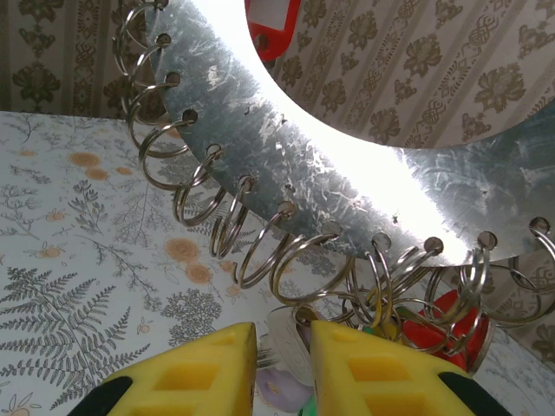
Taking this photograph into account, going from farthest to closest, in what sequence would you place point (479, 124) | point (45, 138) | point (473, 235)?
point (479, 124) → point (45, 138) → point (473, 235)

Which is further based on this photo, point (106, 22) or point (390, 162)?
point (106, 22)

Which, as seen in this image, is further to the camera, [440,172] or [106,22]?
[106,22]

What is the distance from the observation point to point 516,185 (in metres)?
0.073

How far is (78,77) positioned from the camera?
61.8cm

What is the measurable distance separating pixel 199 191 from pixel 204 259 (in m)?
0.149

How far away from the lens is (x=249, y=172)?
3.31 inches

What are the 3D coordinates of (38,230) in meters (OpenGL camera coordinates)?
(-0.250, -0.024, -0.346)

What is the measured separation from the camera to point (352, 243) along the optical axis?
0.272 feet

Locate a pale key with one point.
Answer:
(288, 341)

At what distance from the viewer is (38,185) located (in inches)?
15.78

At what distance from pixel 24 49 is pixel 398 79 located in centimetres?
64.2

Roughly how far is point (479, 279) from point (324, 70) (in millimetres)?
735

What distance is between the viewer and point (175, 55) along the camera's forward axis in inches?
3.44

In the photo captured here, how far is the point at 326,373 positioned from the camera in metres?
0.067

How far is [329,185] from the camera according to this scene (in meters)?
0.081

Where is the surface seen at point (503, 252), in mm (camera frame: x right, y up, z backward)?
(50, -10, -74)
